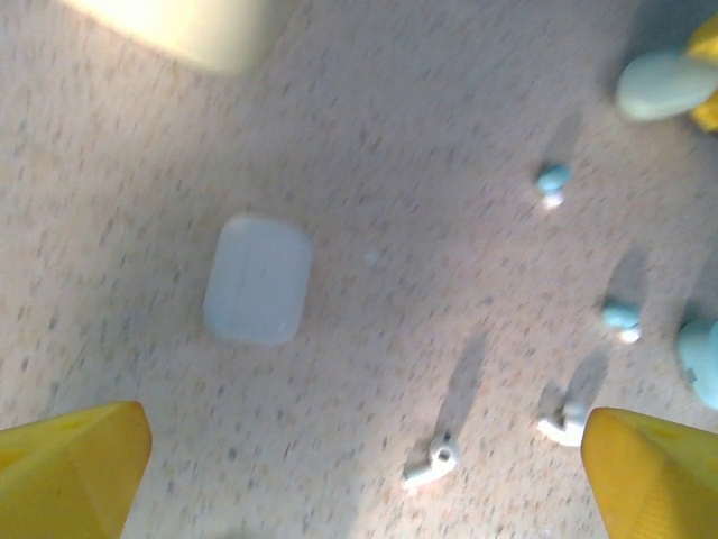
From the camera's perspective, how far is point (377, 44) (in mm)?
263

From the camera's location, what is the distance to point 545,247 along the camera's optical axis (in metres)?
0.27

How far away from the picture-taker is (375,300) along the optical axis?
231 millimetres

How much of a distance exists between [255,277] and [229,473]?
0.09 meters

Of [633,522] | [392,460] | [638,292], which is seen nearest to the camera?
[633,522]

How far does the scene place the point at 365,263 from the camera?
233 millimetres

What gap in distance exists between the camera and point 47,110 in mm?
205

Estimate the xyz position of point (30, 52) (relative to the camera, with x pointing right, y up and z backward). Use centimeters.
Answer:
(-15.8, 10.4, -20.8)

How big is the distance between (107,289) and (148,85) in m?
0.10

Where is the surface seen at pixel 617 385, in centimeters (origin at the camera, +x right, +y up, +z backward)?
(15.7, -7.1, -26.2)

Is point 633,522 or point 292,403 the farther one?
point 292,403

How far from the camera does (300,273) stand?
0.21 metres

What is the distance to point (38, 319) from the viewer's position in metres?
0.19

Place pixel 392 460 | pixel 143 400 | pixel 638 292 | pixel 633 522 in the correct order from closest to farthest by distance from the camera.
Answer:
pixel 633 522
pixel 143 400
pixel 392 460
pixel 638 292

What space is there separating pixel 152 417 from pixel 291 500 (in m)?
0.07

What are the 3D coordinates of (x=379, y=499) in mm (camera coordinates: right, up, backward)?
(10, -112, -211)

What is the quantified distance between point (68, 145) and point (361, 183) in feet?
0.47

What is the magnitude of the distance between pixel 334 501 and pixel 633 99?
31.3cm

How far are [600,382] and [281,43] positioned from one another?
0.27m

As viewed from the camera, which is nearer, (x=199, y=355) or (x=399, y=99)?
(x=199, y=355)

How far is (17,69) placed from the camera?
0.20m

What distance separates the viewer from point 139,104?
21.8cm

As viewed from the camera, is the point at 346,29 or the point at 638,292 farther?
the point at 638,292
